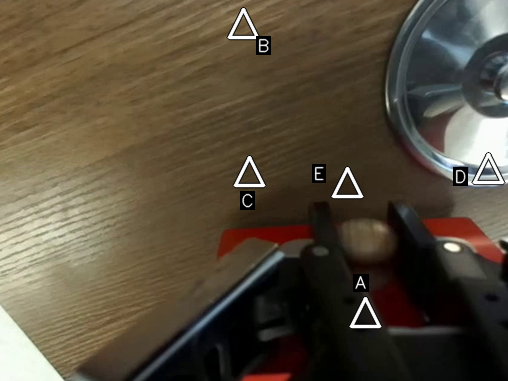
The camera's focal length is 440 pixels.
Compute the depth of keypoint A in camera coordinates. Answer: 9.3 centimeters
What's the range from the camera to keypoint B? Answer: 17.2 centimeters
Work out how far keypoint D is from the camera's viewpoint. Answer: 18.9 centimeters
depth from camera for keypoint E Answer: 19.9 centimeters
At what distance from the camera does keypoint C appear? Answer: 20.0 centimeters
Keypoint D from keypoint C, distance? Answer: 10.6 centimeters
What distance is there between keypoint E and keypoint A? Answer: 11.2 centimeters
